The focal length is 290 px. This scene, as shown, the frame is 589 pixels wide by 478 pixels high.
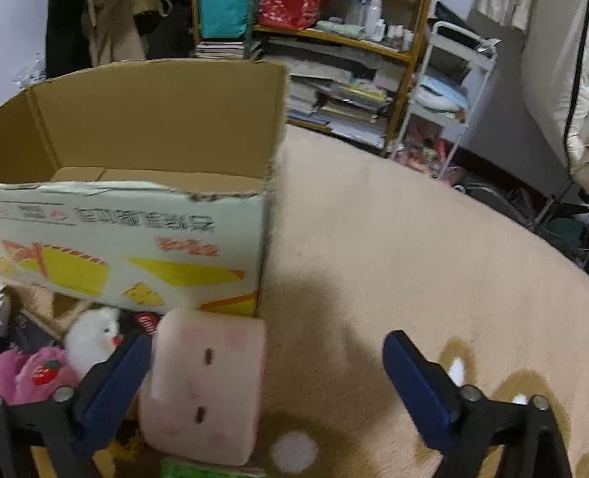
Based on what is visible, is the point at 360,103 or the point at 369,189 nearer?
the point at 369,189

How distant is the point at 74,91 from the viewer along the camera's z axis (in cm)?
17.1

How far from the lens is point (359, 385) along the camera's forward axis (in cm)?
16.3

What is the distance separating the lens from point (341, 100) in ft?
2.838

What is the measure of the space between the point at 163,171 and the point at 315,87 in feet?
2.481

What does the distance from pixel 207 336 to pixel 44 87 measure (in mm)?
263

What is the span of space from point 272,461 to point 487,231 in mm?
305

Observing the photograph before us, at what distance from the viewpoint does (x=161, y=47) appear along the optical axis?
0.791m

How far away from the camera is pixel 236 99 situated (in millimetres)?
195

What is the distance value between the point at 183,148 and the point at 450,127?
2.665 feet

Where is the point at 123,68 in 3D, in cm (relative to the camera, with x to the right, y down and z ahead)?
(-12.8, -13.6, 16.7)

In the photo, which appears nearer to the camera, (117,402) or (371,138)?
(117,402)

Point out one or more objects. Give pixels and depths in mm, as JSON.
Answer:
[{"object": "pink square plush pillow", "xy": [205, 390], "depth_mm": 103}, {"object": "open cardboard box", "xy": [156, 240], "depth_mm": 107}]

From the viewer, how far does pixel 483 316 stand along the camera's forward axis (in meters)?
0.205

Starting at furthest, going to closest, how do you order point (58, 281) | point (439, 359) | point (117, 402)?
point (439, 359)
point (58, 281)
point (117, 402)

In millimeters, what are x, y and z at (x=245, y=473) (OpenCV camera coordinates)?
(-21, 113, 104)

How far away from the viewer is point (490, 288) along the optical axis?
0.736 feet

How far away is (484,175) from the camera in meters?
1.085
